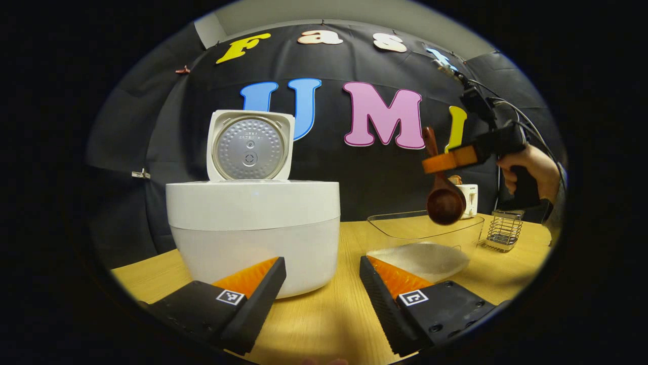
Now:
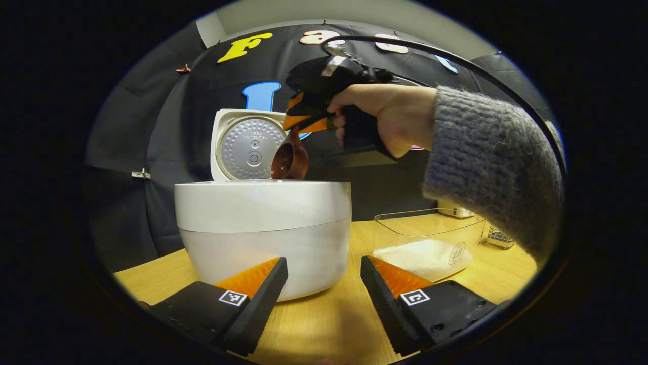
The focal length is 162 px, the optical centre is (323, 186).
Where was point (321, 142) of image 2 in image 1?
[318, 143]
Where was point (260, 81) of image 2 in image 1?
[257, 81]
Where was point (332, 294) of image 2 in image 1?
[323, 295]
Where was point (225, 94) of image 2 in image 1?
[223, 95]
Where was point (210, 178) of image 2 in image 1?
[207, 178]
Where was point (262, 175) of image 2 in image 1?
[257, 175]
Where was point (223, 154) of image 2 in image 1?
[219, 155]
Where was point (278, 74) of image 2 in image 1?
[275, 75]
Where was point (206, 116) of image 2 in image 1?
[204, 117]
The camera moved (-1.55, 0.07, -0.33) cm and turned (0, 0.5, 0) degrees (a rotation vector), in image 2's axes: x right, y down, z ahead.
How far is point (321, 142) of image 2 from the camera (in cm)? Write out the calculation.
Same point in image 1: (318, 143)
Lens distortion: too large to triangulate
Depth: about 56.5 cm
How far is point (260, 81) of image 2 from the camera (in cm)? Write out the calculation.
Same point in image 1: (257, 81)
Lens distortion: too large to triangulate
Depth: about 49.2 cm
